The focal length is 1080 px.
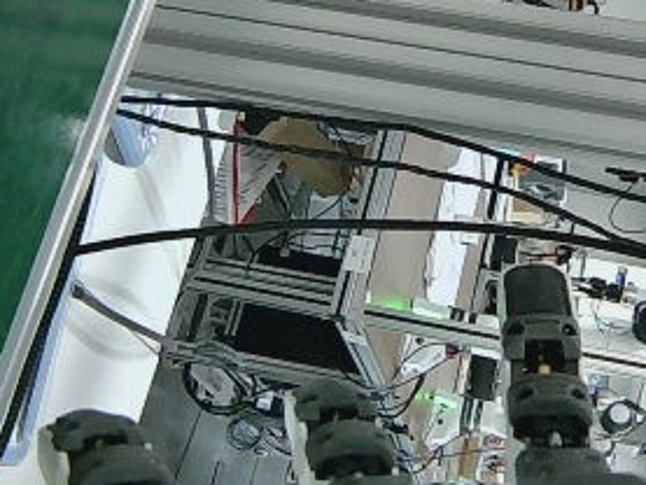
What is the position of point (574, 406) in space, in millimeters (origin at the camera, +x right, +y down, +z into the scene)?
(53, 35, 226)

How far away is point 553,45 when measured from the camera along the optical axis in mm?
465

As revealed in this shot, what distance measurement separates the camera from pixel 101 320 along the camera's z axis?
105.5cm

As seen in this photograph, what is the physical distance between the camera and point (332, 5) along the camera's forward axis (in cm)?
49.1

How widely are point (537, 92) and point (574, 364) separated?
0.831 feet

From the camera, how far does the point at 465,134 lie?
1.561ft

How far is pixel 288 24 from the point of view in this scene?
0.490m

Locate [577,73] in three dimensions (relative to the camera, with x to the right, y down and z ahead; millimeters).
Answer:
(110, -73, 458)

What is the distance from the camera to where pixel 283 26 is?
49.0cm

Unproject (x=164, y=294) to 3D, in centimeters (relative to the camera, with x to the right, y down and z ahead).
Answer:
(-17.0, 5.6, 120.4)

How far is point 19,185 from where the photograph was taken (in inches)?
11.24

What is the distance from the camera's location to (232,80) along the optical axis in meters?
0.491

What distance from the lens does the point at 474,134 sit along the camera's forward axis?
1.553ft

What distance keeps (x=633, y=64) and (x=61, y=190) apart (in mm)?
259

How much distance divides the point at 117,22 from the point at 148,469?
0.172 meters
